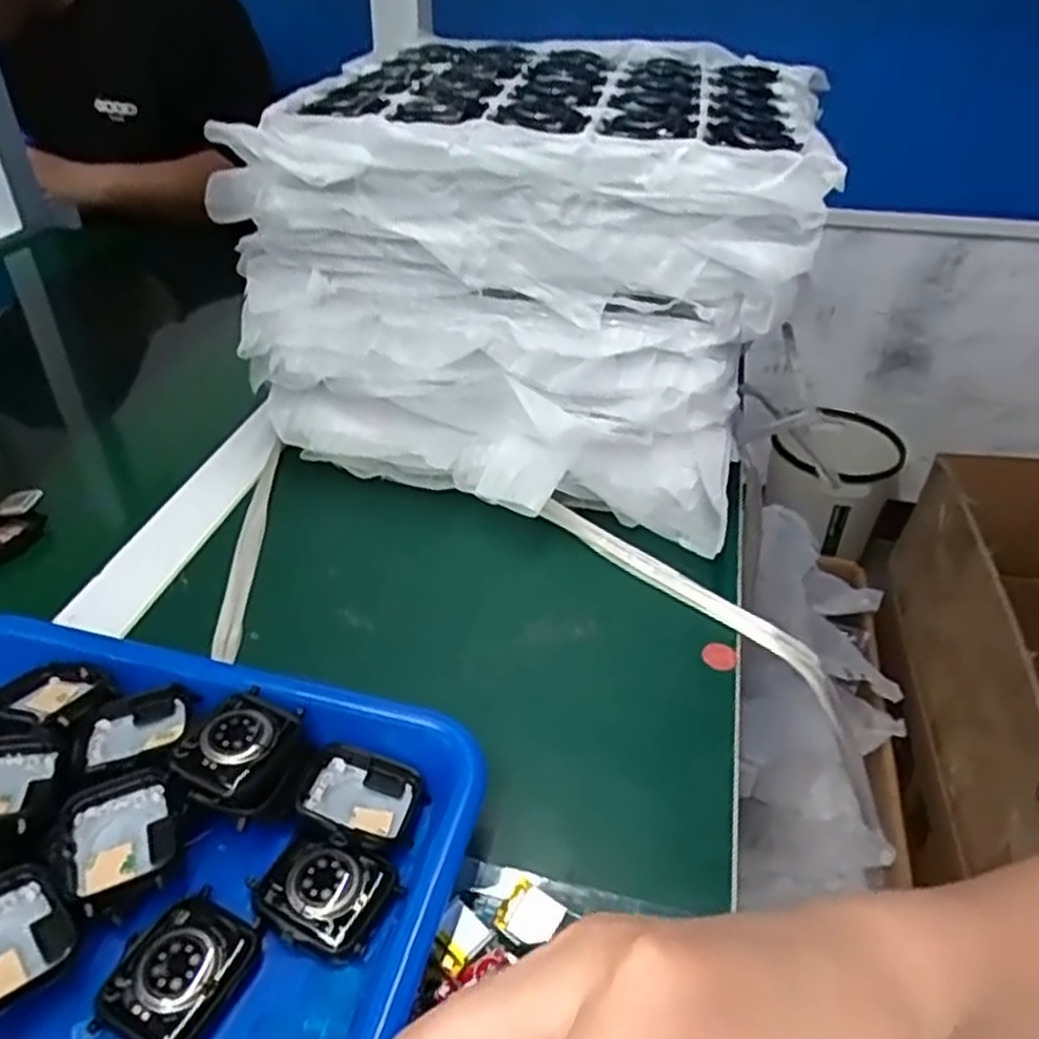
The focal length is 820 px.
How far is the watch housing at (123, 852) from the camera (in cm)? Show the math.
Endpoints: (117, 776), (117, 913)
Real size ≈ 4.7 cm
Size in pixels = 913 − 776 = 137 px
Distance = focal length × real size / size in pixels = 820 × 4.7 / 137 = 28.1 cm
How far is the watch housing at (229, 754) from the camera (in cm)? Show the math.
Endpoints: (257, 691), (195, 801)
Real size ≈ 4.7 cm
Size in pixels = √((257 − 195)² + (801 − 691)²) = 126 px
Distance = focal length × real size / size in pixels = 820 × 4.7 / 126 = 30.6 cm
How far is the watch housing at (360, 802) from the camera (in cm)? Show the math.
Endpoints: (311, 771), (414, 816)
Real size ≈ 4.2 cm
Size in pixels = √((414 − 311)² + (816 − 771)²) = 112 px
Distance = focal length × real size / size in pixels = 820 × 4.2 / 112 = 30.8 cm
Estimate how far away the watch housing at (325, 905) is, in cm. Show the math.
Endpoints: (275, 862), (375, 926)
Real size ≈ 4.0 cm
Size in pixels = √((375 − 275)² + (926 − 862)²) = 119 px
Distance = focal length × real size / size in pixels = 820 × 4.0 / 119 = 27.6 cm
